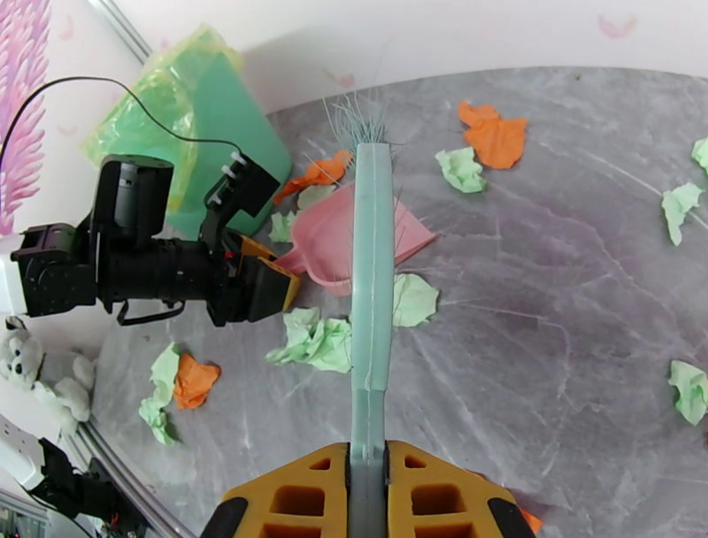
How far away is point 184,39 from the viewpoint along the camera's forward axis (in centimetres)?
41.5

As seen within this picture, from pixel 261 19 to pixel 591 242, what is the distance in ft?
2.032

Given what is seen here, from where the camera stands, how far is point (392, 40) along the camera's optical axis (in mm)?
513

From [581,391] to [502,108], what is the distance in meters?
0.367

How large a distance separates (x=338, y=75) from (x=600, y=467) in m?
0.680

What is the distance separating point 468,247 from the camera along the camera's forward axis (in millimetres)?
348

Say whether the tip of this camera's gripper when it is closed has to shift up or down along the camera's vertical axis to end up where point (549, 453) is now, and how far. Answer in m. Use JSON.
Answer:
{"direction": "down", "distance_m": 0.084}

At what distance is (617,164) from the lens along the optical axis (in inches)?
12.41

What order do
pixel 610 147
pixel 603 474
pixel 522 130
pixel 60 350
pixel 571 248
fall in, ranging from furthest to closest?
pixel 60 350 → pixel 522 130 → pixel 610 147 → pixel 571 248 → pixel 603 474

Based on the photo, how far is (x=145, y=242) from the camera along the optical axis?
267mm

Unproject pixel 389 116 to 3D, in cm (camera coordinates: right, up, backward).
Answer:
(4.0, 23.2, -53.0)

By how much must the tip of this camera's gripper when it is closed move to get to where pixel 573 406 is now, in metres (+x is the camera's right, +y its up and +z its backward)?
(0.154, -0.052, -0.139)

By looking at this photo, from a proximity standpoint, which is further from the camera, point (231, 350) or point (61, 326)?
point (61, 326)

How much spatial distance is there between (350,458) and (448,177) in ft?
1.177

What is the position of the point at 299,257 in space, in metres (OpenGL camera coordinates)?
(-0.069, 0.014, -0.406)

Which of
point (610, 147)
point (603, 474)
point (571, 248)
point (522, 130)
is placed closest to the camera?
point (603, 474)

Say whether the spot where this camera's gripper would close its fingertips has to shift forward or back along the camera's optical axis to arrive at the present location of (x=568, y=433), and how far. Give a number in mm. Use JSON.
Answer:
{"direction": "forward", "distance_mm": 131}

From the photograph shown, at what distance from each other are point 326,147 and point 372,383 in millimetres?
525

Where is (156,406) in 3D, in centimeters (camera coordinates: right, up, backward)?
(-27.3, -18.0, -40.9)

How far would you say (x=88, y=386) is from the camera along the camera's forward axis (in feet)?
1.679

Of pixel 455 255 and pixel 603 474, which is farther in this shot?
pixel 455 255

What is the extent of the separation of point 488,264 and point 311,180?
277mm

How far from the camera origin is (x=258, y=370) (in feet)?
1.241

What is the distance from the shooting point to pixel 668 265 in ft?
0.788

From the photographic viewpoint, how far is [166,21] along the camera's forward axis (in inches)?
21.74

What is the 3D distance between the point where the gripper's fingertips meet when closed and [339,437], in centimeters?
23.1

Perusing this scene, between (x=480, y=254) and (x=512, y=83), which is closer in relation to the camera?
(x=480, y=254)
